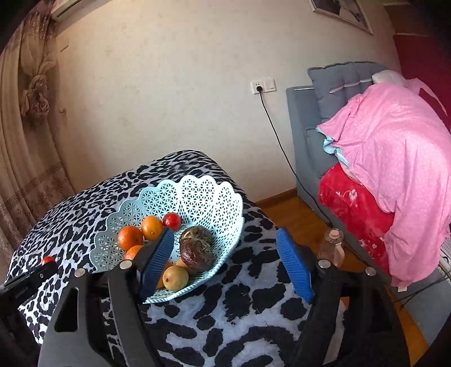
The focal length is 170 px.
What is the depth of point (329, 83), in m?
0.809
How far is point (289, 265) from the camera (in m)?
0.089
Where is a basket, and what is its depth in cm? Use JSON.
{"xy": [208, 198], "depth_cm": 26.7}
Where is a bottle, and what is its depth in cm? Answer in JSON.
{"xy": [334, 248], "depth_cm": 69.8}
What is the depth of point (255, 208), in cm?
27.9
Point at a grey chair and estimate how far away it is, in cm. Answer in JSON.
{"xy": [310, 112], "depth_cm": 98.6}
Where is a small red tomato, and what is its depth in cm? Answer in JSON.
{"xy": [172, 220], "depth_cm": 24.9}
